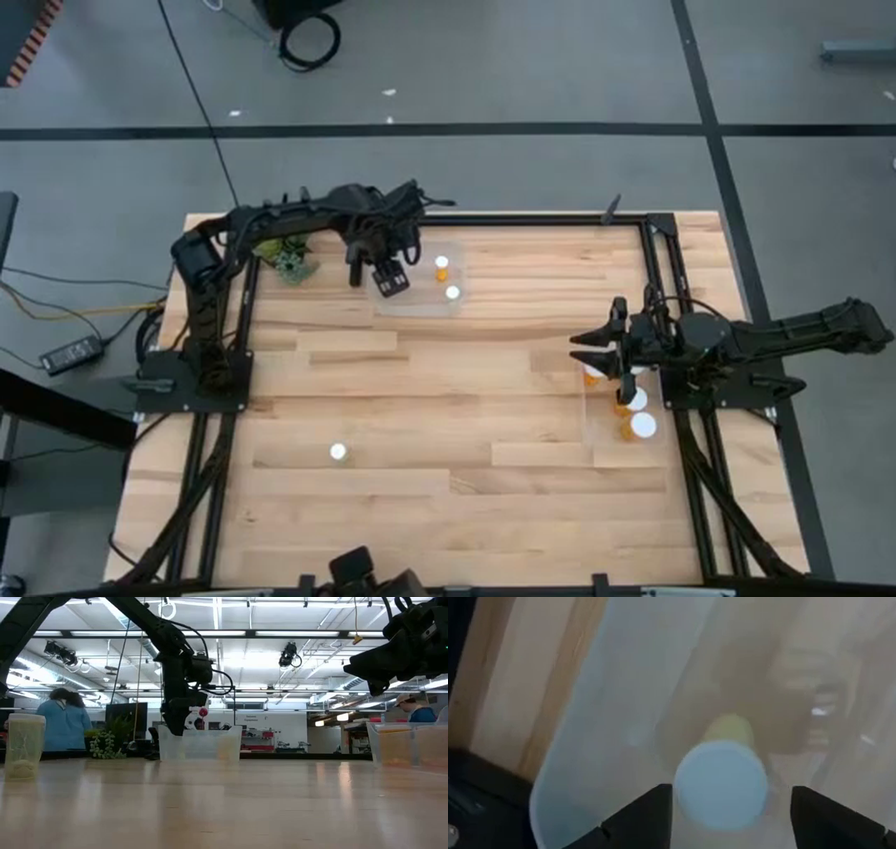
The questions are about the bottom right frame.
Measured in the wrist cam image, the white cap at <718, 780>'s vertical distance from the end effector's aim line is 1 centimetre up.
